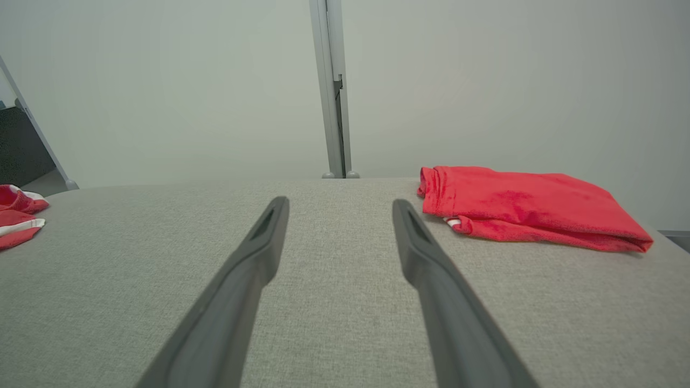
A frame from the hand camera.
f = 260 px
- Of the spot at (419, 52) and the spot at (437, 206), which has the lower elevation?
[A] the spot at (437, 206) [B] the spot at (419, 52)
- [A] the spot at (437, 206)
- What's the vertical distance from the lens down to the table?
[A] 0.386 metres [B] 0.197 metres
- [B] 0.197 metres
